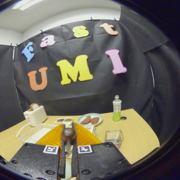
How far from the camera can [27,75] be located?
0.803m

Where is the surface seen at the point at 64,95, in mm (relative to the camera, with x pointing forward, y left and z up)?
(814, 259, -62)

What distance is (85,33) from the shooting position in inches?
28.68

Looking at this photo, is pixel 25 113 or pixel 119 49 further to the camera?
pixel 119 49

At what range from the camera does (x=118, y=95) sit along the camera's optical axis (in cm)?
79.6

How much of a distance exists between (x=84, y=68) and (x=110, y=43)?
0.468 meters

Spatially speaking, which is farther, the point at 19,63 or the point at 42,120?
the point at 19,63

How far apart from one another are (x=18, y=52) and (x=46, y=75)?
81.0cm

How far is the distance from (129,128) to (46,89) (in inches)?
35.36

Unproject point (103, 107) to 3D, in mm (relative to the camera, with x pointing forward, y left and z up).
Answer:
(813, -145, -202)

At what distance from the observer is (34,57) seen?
77.0 centimetres

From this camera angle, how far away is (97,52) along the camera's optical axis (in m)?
0.757

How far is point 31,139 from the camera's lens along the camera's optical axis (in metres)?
0.290

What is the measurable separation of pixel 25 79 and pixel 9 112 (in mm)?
567

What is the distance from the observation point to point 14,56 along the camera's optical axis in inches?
27.99

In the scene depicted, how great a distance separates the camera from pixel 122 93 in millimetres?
794

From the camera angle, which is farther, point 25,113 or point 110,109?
point 110,109
